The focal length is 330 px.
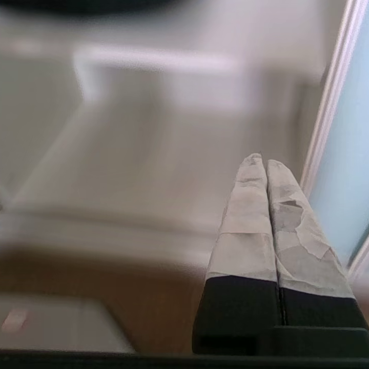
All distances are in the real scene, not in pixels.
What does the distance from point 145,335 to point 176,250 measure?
205 millimetres

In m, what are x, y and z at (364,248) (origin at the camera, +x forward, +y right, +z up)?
(0.639, 0.370, -0.133)

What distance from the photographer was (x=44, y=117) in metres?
1.042

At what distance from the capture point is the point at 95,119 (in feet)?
3.793

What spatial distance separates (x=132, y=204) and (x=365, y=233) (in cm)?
58.9

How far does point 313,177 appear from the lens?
1.822 feet

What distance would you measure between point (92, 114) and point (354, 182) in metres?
0.904

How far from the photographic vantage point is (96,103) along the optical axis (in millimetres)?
1212

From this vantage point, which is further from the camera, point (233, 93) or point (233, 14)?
point (233, 93)

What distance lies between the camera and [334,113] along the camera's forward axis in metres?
0.452

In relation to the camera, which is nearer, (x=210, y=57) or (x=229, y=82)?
(x=210, y=57)

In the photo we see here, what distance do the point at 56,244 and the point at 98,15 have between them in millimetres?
562

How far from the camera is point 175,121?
44.52 inches

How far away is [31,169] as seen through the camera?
40.07 inches

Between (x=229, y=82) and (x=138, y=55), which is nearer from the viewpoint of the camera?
(x=138, y=55)

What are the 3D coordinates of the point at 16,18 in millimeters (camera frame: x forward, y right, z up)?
(618, -286, 286)

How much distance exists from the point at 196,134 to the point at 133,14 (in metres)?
0.558

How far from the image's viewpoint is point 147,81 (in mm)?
1133

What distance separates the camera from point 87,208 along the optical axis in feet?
3.065

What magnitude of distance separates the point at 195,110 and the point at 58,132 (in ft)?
1.451

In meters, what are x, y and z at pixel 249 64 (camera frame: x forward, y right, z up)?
(0.480, 0.096, 0.176)
